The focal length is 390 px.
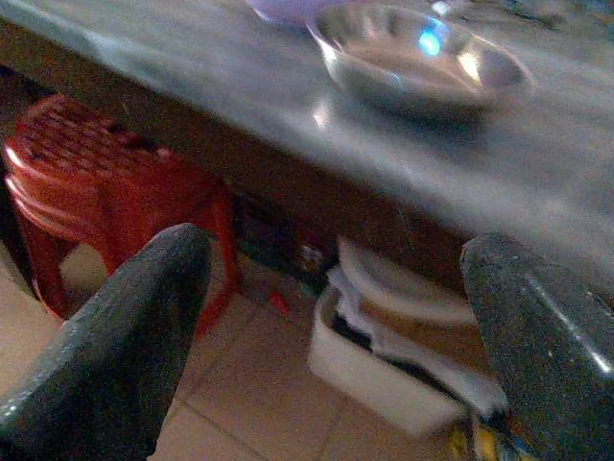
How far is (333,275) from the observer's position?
0.73 metres

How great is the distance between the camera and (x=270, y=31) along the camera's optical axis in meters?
0.32

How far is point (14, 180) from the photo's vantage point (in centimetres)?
51.8

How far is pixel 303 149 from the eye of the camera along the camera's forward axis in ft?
0.73

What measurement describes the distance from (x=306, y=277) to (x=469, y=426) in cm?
47.1

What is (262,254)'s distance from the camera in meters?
0.98

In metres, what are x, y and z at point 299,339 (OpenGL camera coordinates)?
(-0.019, -0.267, -0.917)

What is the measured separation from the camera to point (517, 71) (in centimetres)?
26.9

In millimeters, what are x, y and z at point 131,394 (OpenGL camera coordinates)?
(-29, -27, -63)

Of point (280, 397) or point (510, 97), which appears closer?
point (510, 97)

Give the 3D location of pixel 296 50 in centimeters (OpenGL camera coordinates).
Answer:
(-0.8, 13.5, -29.6)

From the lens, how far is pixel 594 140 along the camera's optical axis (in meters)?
0.28

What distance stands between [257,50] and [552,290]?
274 mm

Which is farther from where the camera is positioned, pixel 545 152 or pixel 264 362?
pixel 264 362

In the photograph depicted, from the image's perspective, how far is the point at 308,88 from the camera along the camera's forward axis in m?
0.25

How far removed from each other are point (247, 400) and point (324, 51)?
744mm

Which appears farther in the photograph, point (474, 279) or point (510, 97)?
point (510, 97)

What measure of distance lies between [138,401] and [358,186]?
0.17 meters

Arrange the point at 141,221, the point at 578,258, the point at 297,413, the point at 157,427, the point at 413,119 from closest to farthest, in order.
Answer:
the point at 157,427
the point at 578,258
the point at 413,119
the point at 141,221
the point at 297,413

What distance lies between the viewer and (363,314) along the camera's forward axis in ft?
2.19

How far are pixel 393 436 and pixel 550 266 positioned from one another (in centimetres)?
84.6

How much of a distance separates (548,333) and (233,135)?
214 millimetres

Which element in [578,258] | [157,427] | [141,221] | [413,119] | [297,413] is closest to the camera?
[157,427]
